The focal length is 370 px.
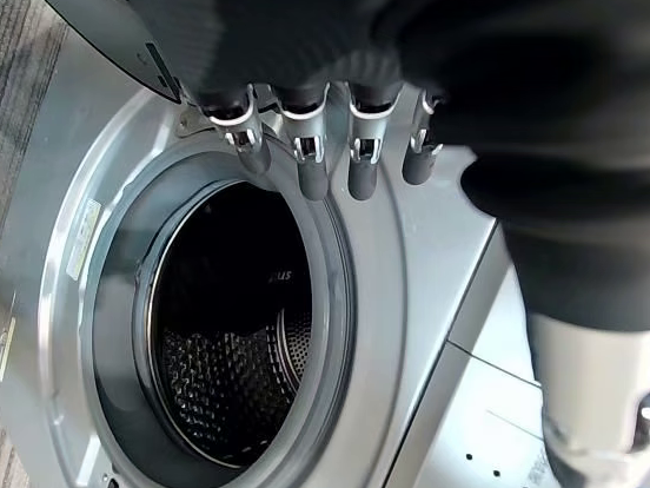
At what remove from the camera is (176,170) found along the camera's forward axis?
0.44 metres

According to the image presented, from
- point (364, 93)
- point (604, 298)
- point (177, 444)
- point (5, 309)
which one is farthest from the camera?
point (5, 309)

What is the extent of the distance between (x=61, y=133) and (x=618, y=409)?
626 millimetres

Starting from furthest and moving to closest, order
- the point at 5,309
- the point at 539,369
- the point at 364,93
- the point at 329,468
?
the point at 5,309
the point at 329,468
the point at 364,93
the point at 539,369

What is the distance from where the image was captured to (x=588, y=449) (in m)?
0.09

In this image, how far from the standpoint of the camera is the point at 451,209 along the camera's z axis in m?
0.23

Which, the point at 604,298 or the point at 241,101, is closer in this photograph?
the point at 604,298

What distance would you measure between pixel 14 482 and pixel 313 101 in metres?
1.01

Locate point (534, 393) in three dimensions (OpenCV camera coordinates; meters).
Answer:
(0.116, 0.083, 0.197)

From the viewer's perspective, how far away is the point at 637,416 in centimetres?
8.3

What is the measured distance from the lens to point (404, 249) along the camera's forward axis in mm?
250

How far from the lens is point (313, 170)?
166 mm

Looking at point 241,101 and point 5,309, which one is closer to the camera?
point 241,101

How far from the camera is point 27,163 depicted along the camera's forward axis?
55.2cm

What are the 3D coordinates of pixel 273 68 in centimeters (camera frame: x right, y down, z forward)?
(-1.1, -3.7, 8.1)

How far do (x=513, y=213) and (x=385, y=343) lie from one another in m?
0.20

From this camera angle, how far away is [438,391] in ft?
0.72

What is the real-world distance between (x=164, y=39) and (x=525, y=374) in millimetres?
222

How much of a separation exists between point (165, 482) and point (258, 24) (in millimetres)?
425

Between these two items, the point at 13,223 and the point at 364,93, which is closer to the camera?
the point at 364,93

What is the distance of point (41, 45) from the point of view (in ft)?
1.74

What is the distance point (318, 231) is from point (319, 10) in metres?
0.23

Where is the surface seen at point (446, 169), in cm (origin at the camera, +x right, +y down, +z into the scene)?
(8.1, -4.9, 24.1)
